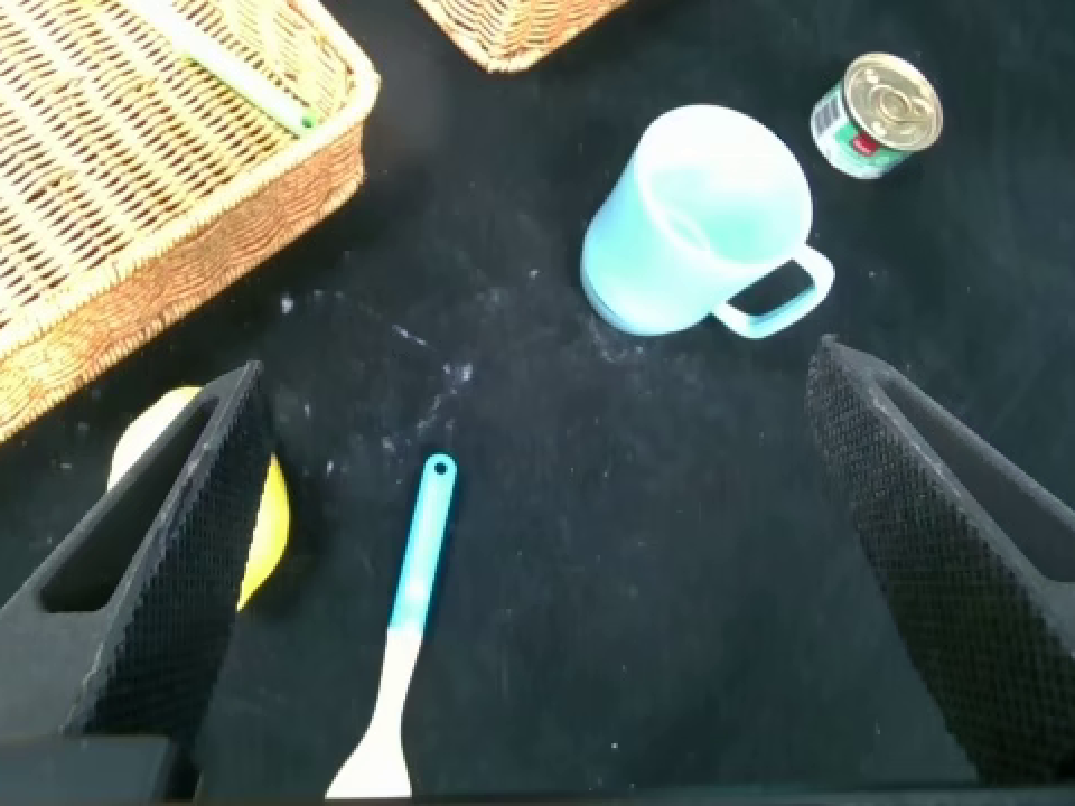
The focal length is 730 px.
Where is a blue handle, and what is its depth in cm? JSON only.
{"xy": [437, 480], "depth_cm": 31.8}
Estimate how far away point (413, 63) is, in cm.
39.8
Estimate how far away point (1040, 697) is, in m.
0.08
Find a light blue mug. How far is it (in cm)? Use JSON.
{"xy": [652, 249], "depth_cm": 30.5}
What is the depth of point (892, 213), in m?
0.44
